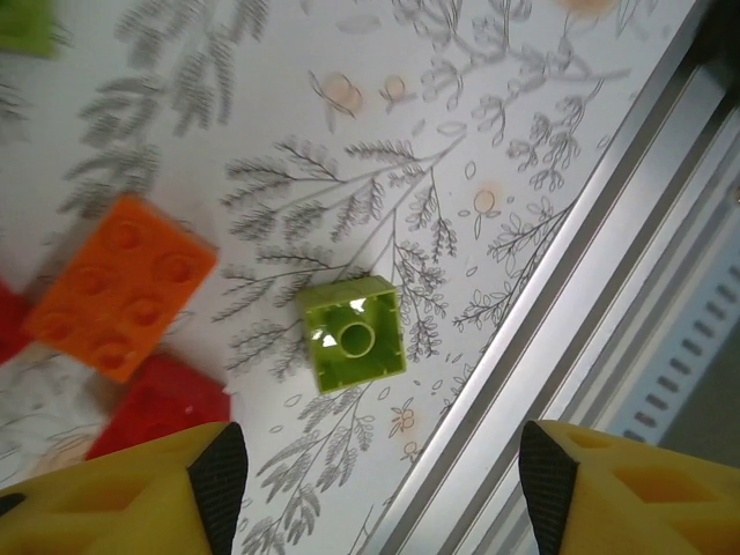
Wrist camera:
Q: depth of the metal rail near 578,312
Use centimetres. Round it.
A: 20
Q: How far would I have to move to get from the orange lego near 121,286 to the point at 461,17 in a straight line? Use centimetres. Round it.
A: 14
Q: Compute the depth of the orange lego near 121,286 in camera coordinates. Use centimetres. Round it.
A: 13
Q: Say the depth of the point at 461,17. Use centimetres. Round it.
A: 16
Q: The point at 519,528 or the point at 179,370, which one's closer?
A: point at 179,370
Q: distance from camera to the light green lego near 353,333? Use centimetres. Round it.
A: 15
